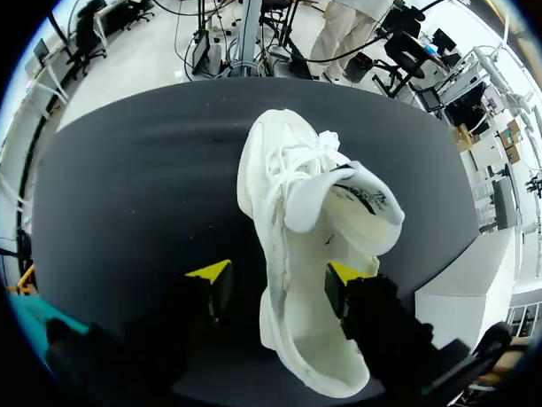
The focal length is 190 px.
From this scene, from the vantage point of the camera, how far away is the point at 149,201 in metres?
0.199

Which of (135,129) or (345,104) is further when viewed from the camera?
(345,104)

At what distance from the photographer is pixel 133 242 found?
0.605 ft

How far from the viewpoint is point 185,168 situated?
0.705 feet

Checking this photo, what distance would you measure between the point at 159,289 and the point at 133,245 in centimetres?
6.4

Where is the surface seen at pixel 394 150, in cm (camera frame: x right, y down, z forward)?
(22.3, -9.5, 27.4)

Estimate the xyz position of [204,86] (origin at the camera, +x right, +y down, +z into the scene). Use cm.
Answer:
(-11.3, -19.2, 25.0)

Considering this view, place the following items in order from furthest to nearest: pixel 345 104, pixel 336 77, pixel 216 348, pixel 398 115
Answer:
pixel 336 77
pixel 398 115
pixel 345 104
pixel 216 348

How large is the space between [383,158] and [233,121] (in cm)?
24.6

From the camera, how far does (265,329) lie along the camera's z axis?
0.177 meters

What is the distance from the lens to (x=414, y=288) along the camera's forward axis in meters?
0.216

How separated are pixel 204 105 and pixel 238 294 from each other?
0.856 feet

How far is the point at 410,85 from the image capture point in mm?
1142

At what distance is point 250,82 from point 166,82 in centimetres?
140.7

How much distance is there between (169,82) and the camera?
110.2 centimetres

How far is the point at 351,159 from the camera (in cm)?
25.1

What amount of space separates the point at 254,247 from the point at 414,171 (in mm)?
317

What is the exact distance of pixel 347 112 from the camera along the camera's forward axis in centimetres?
27.7

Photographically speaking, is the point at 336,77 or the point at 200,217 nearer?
the point at 200,217

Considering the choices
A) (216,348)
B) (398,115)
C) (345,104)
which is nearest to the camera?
(216,348)

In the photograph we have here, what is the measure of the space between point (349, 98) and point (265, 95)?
16.1 centimetres

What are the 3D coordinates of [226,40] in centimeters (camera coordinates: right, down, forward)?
(-43.6, -150.5, 120.0)

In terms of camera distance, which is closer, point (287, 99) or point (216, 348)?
point (216, 348)
